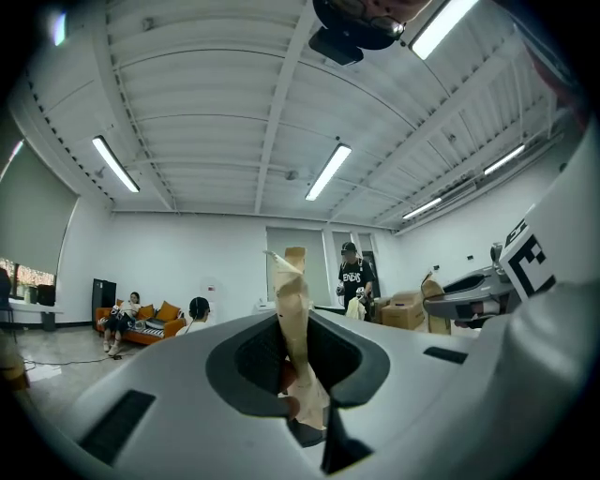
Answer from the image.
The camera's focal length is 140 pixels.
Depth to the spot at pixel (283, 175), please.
221.1 cm

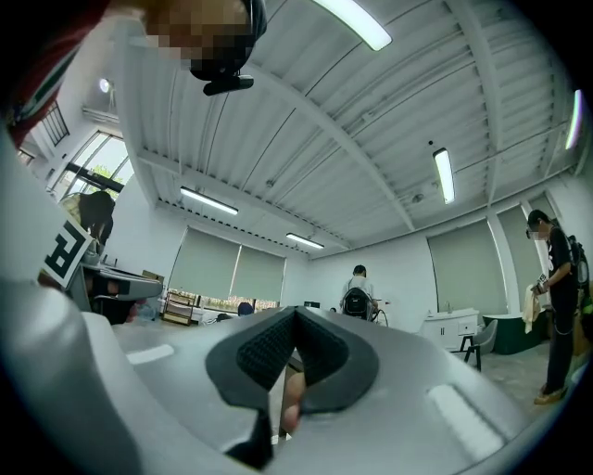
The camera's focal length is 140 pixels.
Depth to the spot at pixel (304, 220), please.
313.7 cm

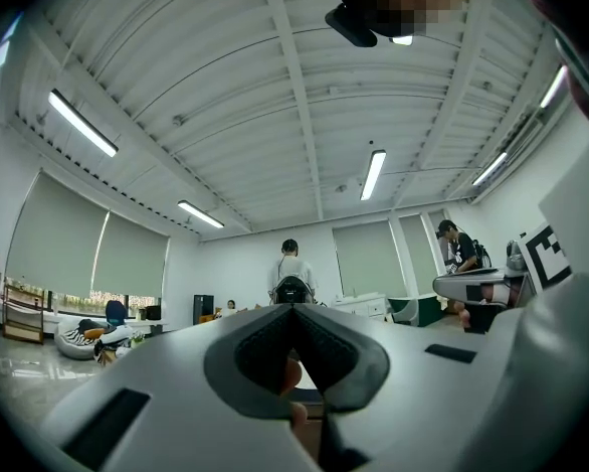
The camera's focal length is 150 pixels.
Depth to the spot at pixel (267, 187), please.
252.0 cm

